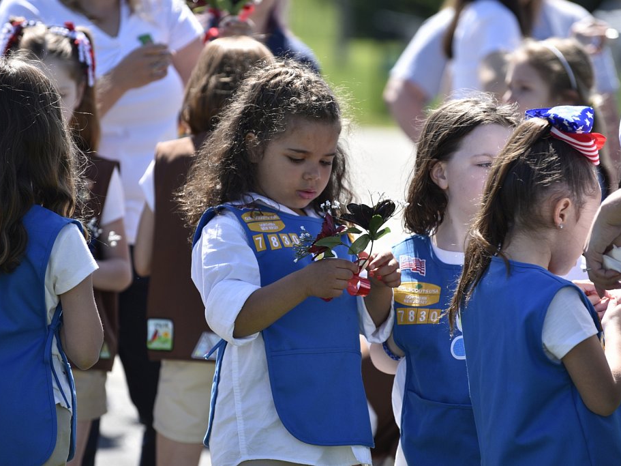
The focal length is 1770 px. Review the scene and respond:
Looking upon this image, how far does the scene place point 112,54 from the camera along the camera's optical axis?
7.96 metres

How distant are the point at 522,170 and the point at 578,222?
0.24 metres

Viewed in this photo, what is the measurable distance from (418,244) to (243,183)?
63 cm

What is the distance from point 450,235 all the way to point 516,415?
1350 mm

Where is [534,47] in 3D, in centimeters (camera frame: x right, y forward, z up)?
(102, 807, 84)

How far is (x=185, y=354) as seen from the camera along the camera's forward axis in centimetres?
654

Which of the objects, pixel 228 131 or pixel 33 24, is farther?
pixel 33 24

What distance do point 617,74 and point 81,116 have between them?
28.5m

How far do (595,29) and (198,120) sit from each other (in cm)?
313

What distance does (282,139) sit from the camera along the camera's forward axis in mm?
5250

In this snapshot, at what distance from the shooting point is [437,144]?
18.9 feet

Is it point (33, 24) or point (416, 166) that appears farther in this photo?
point (33, 24)

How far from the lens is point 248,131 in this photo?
5433 millimetres

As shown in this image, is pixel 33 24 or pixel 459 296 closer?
pixel 459 296

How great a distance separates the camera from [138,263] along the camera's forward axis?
7.07 metres

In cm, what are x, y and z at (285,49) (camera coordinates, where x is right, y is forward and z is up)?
(-13, 923, 96)

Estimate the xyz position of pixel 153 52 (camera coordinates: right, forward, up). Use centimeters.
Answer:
(-67, 761, 77)

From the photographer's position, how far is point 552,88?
7.94 meters

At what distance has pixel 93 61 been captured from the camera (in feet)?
23.8

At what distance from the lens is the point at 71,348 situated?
16.5ft

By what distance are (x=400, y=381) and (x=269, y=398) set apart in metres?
0.69

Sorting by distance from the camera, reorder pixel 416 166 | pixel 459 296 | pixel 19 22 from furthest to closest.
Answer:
pixel 19 22
pixel 416 166
pixel 459 296

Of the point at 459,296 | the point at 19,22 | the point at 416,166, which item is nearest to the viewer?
the point at 459,296
